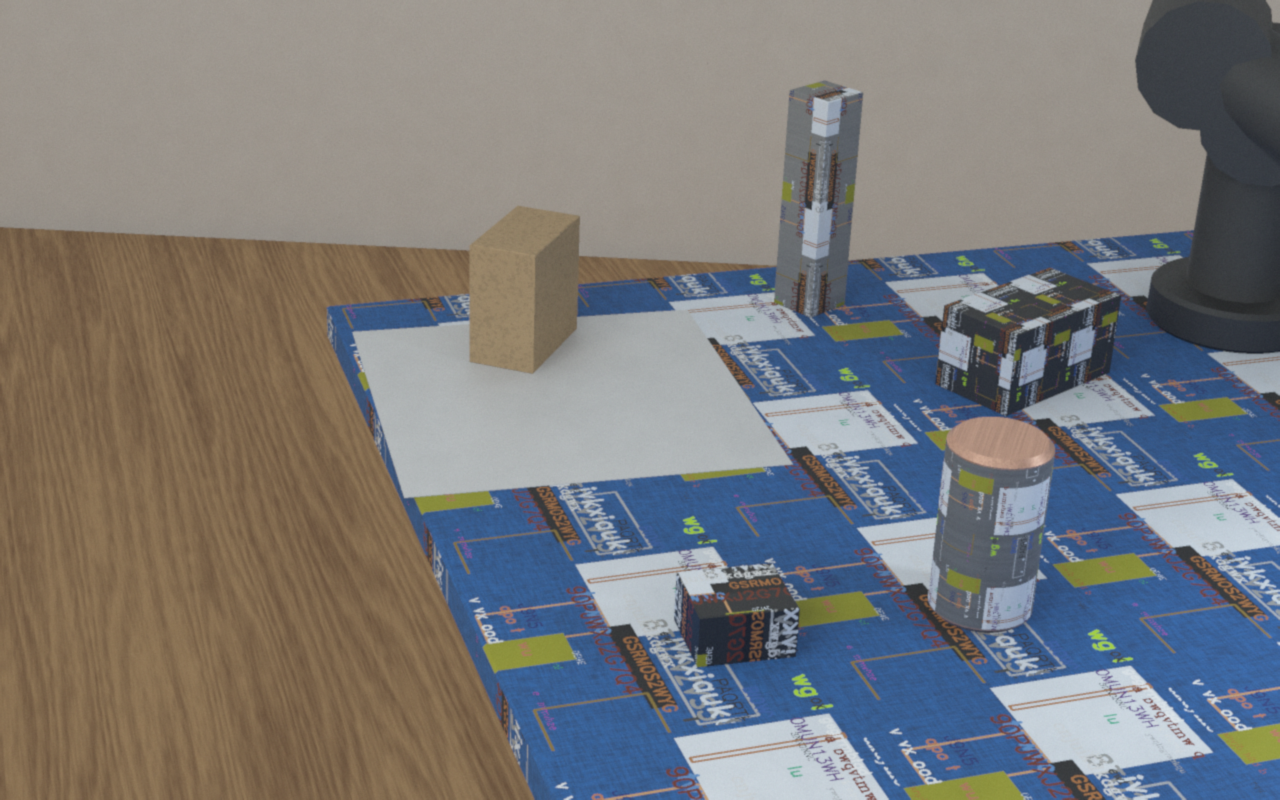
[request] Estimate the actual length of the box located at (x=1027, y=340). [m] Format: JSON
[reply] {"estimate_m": 0.15}
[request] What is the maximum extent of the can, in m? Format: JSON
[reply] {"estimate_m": 0.13}
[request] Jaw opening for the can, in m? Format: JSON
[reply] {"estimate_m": 0.06}
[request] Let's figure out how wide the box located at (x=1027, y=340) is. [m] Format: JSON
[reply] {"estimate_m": 0.10}
